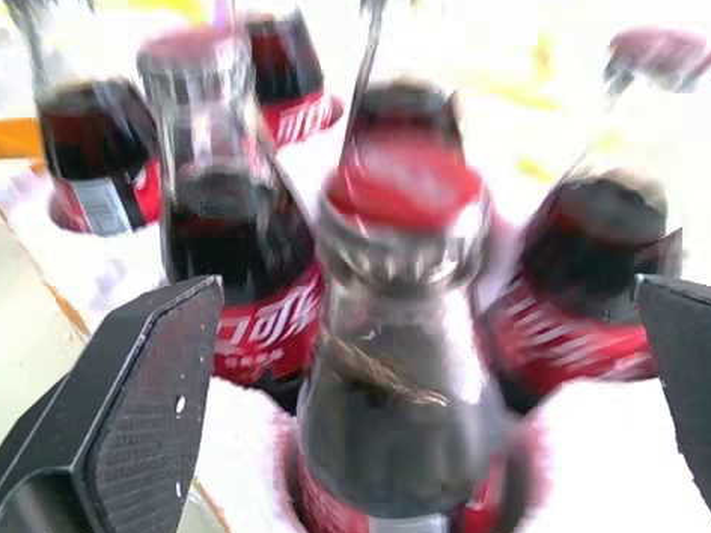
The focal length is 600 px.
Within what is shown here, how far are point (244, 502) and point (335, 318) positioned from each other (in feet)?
0.187

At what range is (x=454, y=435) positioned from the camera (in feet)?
0.409

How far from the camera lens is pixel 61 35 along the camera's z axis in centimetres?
20.1

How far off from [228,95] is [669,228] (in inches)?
4.87

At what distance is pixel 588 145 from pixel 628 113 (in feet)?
0.044

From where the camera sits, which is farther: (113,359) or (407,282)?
(407,282)

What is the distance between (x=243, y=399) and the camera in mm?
167

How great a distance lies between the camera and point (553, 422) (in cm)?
15.5

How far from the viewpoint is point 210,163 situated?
157 mm

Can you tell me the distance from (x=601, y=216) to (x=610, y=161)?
15mm

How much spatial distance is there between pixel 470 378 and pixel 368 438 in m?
0.025

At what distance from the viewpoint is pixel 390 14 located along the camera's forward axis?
18.6 cm

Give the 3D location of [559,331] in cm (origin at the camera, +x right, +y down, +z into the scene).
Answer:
(5.8, 1.9, 17.1)

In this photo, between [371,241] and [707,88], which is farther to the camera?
[707,88]

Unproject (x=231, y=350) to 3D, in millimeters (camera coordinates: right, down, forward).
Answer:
(-37, 26, 180)

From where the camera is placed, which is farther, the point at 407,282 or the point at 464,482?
the point at 464,482

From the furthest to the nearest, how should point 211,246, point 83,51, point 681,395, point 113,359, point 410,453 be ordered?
point 83,51
point 211,246
point 410,453
point 681,395
point 113,359

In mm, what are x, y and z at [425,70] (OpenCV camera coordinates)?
(24, -66, 201)

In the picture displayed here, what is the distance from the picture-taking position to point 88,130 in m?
0.215

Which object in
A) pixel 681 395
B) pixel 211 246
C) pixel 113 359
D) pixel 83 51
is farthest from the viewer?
pixel 83 51

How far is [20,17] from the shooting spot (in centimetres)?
19.6

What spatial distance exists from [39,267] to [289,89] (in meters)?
0.131

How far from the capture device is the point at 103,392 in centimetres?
6.3
